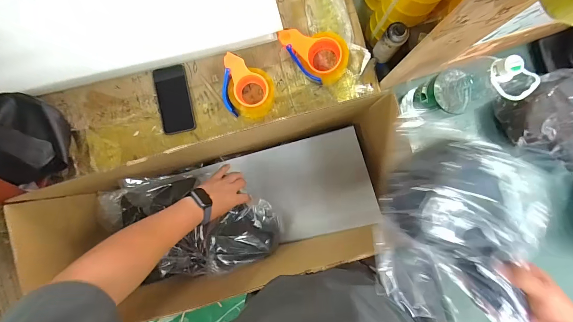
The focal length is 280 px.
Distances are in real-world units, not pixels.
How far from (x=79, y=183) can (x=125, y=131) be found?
0.569 feet

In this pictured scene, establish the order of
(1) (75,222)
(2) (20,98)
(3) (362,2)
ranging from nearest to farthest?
(2) (20,98) < (1) (75,222) < (3) (362,2)

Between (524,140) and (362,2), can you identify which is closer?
(524,140)

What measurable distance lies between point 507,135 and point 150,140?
90.3cm

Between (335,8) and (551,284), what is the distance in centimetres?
64.8

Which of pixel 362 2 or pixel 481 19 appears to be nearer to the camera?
pixel 481 19

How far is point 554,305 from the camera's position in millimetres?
360

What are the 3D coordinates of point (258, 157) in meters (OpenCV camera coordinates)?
(-0.081, -0.009, 0.819)

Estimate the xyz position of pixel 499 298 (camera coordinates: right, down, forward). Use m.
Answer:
(0.286, 0.184, 0.374)

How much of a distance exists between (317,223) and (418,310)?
1.292ft

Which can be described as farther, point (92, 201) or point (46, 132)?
point (92, 201)

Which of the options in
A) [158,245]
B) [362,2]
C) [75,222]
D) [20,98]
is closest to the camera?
[158,245]

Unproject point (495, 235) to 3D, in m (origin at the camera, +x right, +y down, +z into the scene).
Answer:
(0.262, 0.094, 0.350)

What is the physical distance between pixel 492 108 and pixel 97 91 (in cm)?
100.0

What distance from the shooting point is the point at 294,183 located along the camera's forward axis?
82.7cm

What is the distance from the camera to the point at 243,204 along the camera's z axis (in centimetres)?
67.9

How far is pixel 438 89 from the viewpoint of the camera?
717 millimetres

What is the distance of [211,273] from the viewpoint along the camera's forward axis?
2.249 ft

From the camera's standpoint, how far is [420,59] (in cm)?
57.2

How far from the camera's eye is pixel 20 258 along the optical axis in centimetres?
55.4

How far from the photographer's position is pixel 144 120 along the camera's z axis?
26.77 inches

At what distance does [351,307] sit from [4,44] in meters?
0.905

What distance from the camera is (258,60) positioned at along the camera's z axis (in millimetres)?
698
